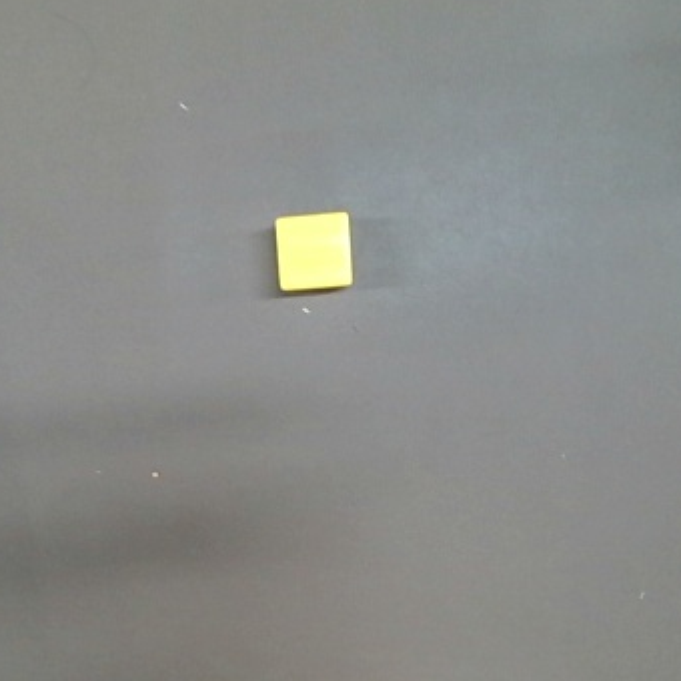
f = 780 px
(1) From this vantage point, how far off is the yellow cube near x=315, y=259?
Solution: 0.531 meters
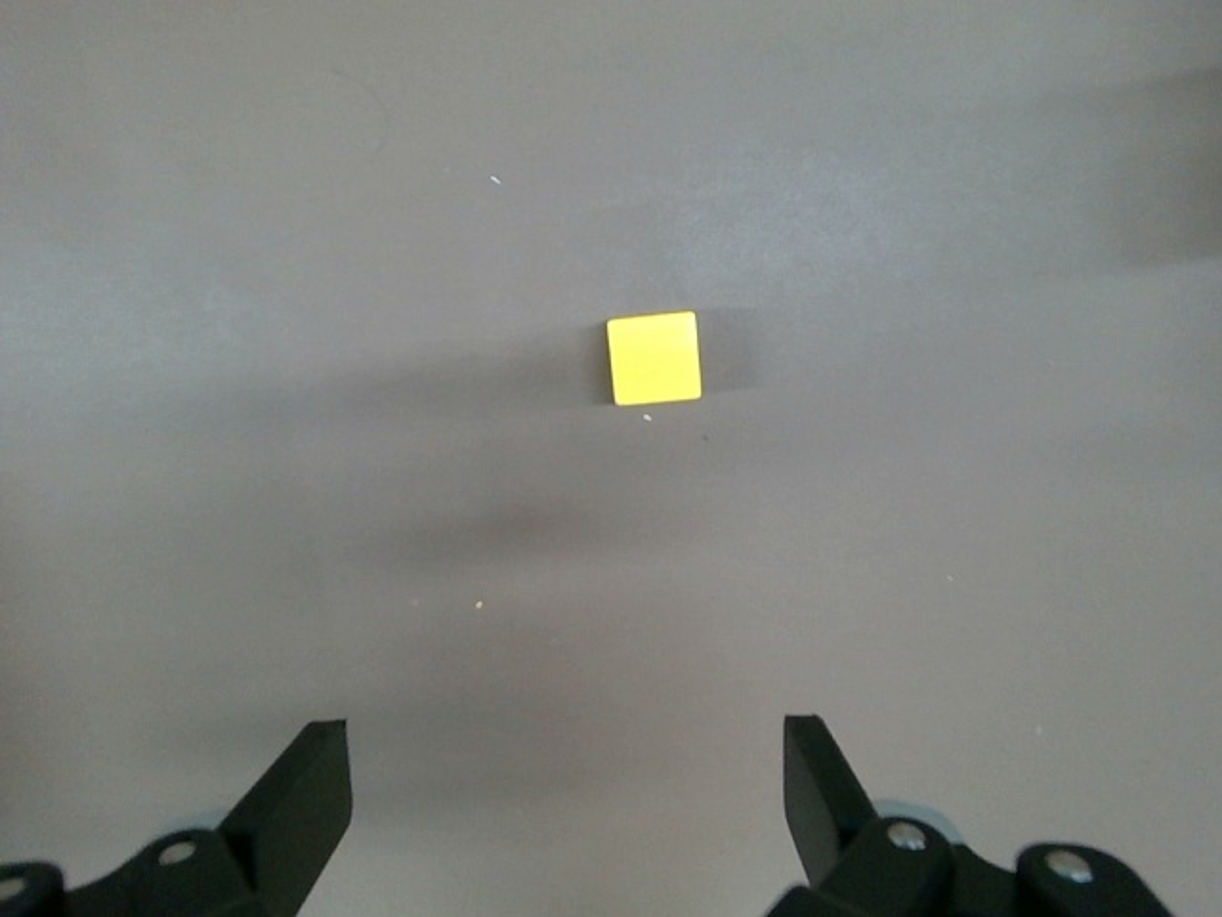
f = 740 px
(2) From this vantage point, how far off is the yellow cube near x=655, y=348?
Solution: 0.418 meters
